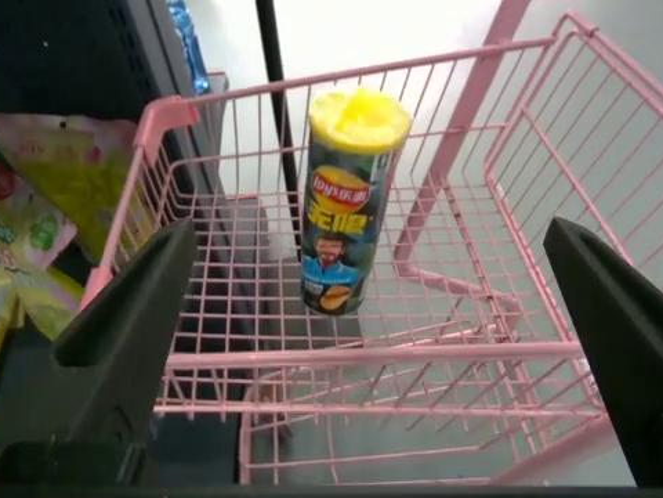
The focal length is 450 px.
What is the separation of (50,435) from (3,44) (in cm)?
49.5

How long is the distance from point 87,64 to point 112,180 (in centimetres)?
11.4

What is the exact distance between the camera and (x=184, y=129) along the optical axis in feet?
1.608

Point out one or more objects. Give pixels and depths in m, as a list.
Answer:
- cart [347, 208]: 0.317 m

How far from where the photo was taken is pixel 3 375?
1.566ft

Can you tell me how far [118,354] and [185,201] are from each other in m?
0.478

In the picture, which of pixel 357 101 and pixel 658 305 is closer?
pixel 658 305

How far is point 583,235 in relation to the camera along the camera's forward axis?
0.109 metres

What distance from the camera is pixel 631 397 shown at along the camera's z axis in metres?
0.085

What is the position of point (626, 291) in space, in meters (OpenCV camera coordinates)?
(0.062, 0.009, 0.094)

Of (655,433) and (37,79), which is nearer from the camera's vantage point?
(655,433)

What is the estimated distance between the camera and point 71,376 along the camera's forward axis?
0.074m

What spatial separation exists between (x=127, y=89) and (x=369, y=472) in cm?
75.6

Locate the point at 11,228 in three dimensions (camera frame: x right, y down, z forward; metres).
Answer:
(-0.283, -0.018, 0.400)

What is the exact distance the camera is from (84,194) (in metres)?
0.491

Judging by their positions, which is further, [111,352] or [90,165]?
[90,165]

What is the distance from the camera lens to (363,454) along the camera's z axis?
87.2 cm

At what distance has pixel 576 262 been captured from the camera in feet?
0.348
